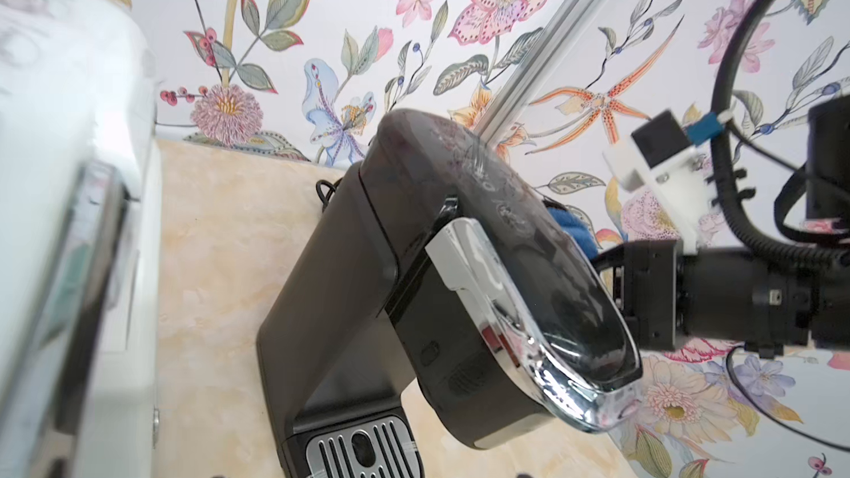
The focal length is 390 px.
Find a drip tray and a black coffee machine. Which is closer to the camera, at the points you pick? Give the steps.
Drip tray: pixel (368, 462), depth ≈ 31.4 cm
Black coffee machine: pixel (441, 286), depth ≈ 19.2 cm
Depths: 19.2 < 31.4
Closer: black coffee machine
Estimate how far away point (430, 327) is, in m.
0.204
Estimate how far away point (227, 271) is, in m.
0.391
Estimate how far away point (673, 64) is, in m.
0.539
